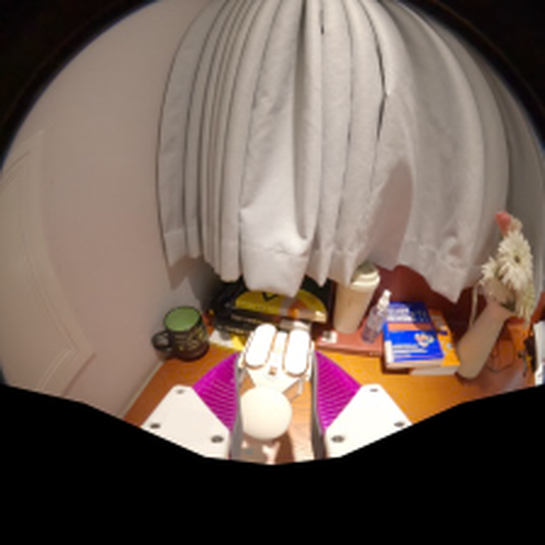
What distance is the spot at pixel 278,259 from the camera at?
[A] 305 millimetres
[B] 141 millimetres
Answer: [A] 305 millimetres
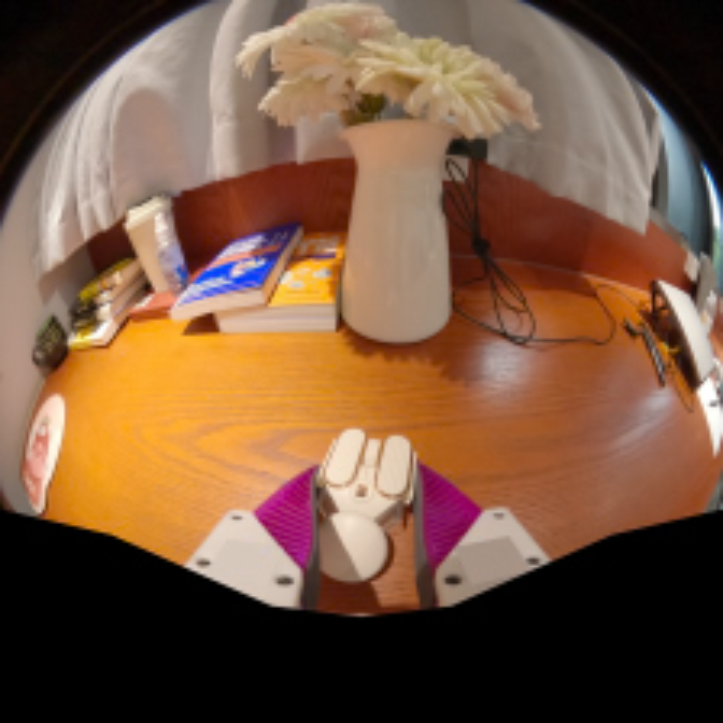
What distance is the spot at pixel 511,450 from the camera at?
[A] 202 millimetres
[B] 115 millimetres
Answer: [A] 202 millimetres
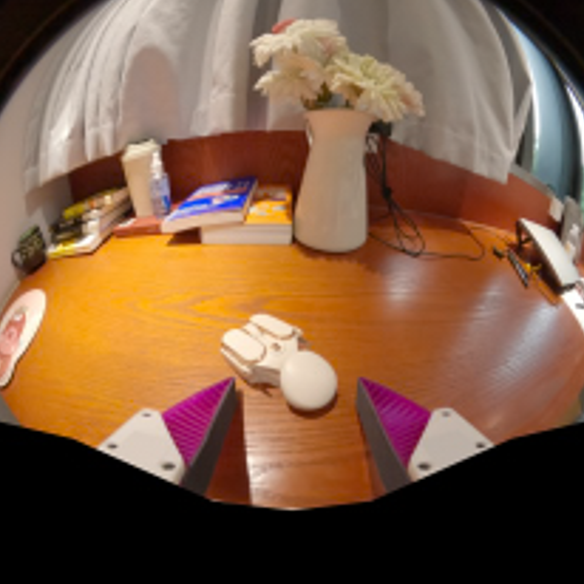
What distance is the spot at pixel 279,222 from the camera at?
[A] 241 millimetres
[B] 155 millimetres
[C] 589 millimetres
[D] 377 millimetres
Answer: [D] 377 millimetres
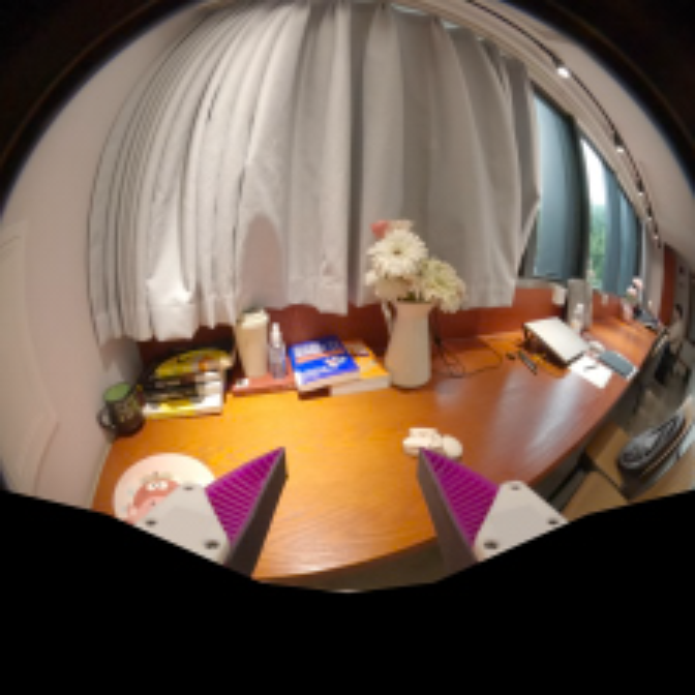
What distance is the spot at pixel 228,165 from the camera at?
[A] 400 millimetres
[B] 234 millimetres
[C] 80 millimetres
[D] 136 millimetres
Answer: [A] 400 millimetres
